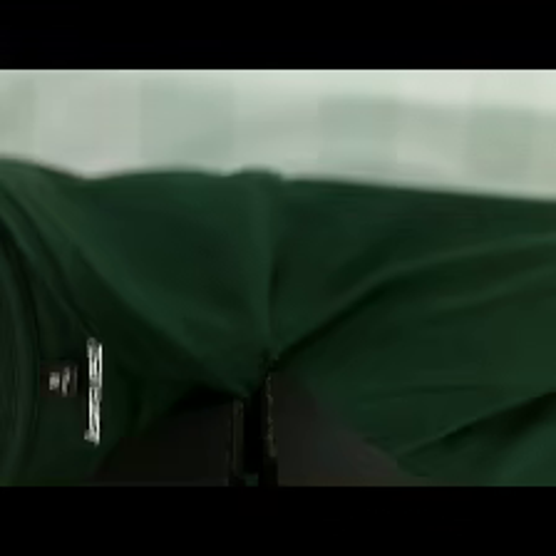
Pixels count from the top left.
What distance is the spot at (78, 130) from the camera at, in centimetres? Roughly is fine. Tell me briefly.
Roughly 23 cm.
What's the distance from my viewpoint to the spot at (425, 125), in centimetres? Roughly is fine. Tell me briefly.
About 28 cm from the camera.
Which one is deeper in the image, the spot at (385, 112) or the spot at (63, 132)? Answer in a sentence.
My answer is the spot at (385, 112).
How far does the spot at (457, 157) lie from the point of view of this shot, in centimetres? Roughly is fine. Tell me briefly.
29 cm, roughly.
what is distance of the spot at (438, 98) to the camera
(in centimetres) Roughly is fine. Answer in a sentence.
That's 28 cm.
Can you tell if the spot at (194, 145) is more than 36 cm away from the camera?
No
Length of the straight line joining the spot at (63, 132) and the spot at (385, 112), in centimetres? Roughly is fine. Answer in a sentence.
It comes to 14 cm.
